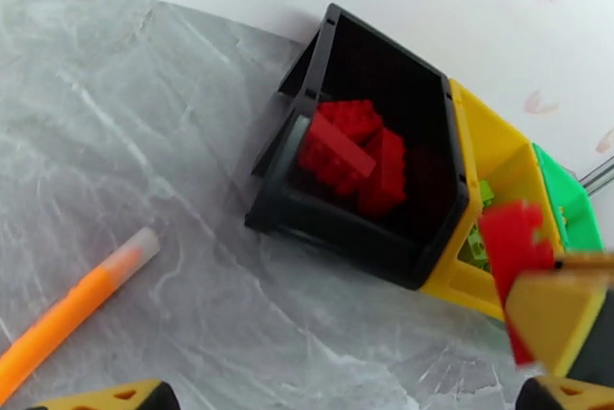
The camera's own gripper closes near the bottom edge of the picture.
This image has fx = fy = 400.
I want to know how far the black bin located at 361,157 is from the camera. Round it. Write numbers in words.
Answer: twenty-seven centimetres
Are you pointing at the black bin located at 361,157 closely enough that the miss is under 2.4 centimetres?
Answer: yes
